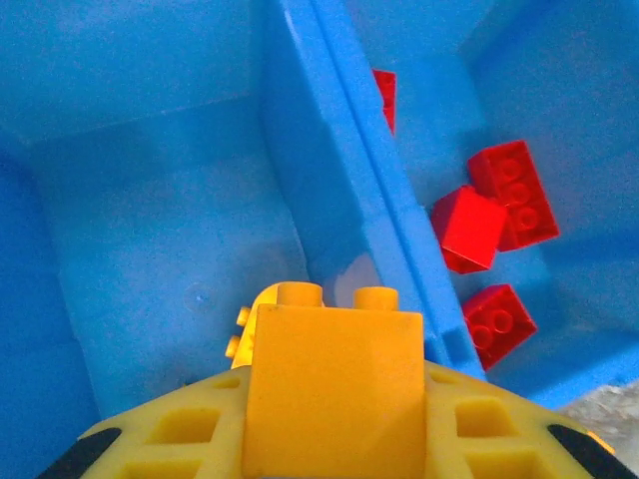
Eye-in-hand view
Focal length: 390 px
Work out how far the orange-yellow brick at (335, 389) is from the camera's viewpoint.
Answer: around 6.7 cm
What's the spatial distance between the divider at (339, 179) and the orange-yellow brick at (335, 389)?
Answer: around 8.5 cm
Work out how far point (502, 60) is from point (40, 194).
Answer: around 28.1 cm
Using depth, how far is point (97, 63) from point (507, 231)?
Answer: around 23.7 cm
